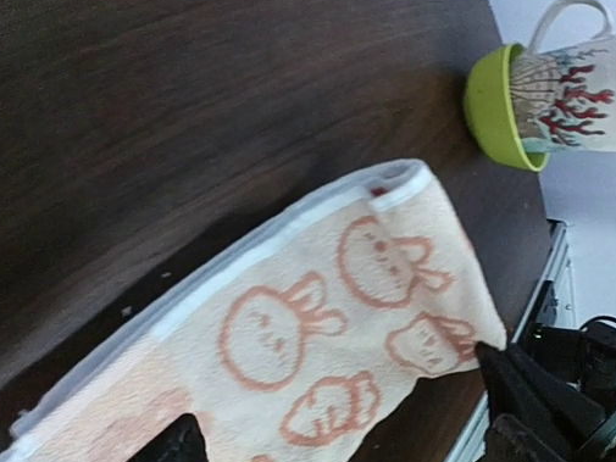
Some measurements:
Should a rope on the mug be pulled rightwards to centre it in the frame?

No

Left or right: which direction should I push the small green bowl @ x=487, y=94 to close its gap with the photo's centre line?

Left

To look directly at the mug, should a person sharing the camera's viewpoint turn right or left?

Right

